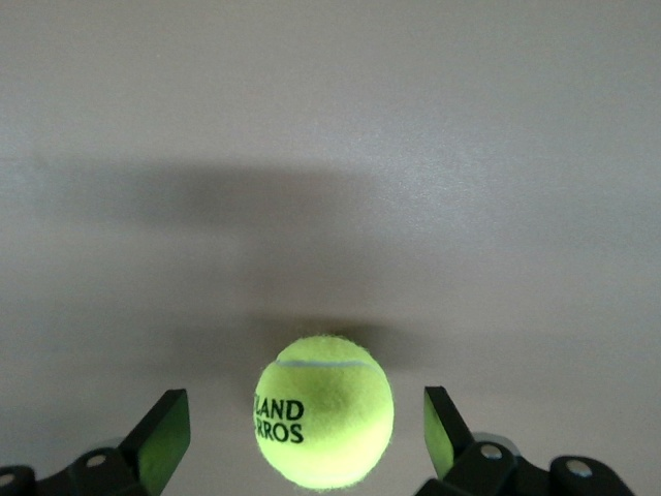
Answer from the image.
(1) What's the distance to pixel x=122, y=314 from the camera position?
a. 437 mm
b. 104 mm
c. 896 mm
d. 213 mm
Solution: d
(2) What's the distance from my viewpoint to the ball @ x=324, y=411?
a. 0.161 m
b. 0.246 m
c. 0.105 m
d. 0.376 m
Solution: a
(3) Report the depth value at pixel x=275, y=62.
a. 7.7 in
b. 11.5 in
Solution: a
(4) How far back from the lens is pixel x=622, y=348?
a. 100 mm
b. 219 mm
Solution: b
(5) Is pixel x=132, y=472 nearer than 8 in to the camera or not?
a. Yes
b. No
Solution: a
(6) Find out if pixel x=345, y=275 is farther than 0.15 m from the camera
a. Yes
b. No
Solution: a
